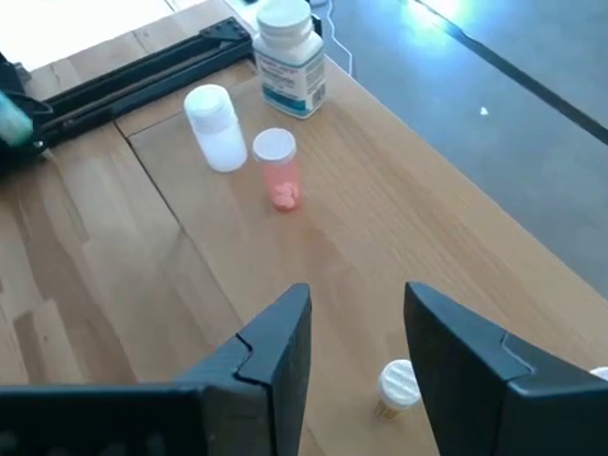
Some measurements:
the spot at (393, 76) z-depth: 1846 mm
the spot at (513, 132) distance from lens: 1615 mm
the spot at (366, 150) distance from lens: 330 mm
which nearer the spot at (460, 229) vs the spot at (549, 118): the spot at (460, 229)
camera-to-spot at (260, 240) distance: 295 mm
